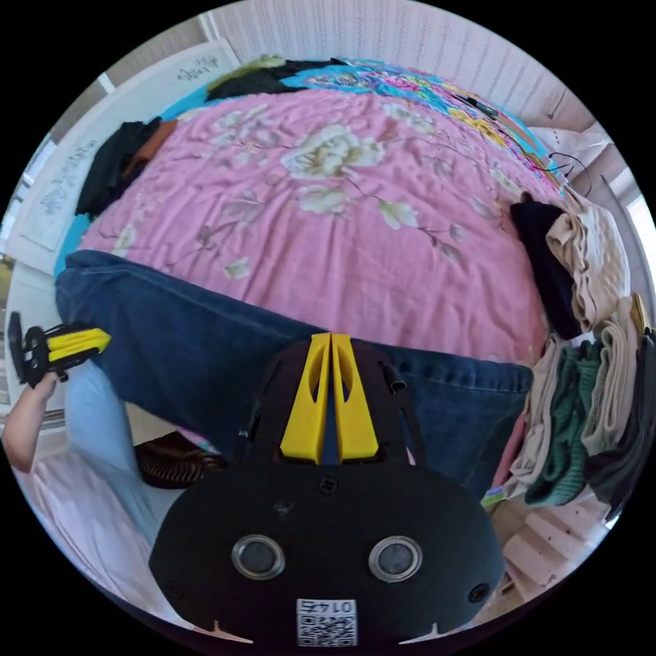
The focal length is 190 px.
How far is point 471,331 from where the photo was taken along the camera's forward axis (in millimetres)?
205

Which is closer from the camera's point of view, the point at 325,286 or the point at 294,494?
the point at 294,494

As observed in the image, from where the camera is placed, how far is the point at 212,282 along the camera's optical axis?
9.16 inches

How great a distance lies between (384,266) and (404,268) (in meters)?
0.026

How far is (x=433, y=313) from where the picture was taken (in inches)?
8.19

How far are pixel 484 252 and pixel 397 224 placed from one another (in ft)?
0.473

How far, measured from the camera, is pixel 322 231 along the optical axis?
0.225m

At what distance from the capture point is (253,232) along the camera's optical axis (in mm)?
240

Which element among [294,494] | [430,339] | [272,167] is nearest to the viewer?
[294,494]

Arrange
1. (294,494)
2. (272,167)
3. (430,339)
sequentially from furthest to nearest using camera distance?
(272,167) → (430,339) → (294,494)

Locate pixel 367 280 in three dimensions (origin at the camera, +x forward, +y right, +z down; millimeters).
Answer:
(215, 47, -64)

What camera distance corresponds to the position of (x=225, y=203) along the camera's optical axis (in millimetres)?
253

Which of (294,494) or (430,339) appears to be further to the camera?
(430,339)

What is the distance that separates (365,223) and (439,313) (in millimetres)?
147

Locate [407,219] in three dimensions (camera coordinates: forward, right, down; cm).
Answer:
(22.5, 11.1, -16.1)

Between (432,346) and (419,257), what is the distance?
11.3 centimetres

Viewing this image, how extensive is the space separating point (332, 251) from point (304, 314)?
0.085 m

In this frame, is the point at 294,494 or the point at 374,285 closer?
the point at 294,494

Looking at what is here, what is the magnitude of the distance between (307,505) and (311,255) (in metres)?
0.233

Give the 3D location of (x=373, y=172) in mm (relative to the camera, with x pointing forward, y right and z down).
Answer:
(242, 75, -265)

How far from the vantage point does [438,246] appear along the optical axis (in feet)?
0.714

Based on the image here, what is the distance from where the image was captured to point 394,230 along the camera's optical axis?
0.725ft

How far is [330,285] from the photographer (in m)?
0.218
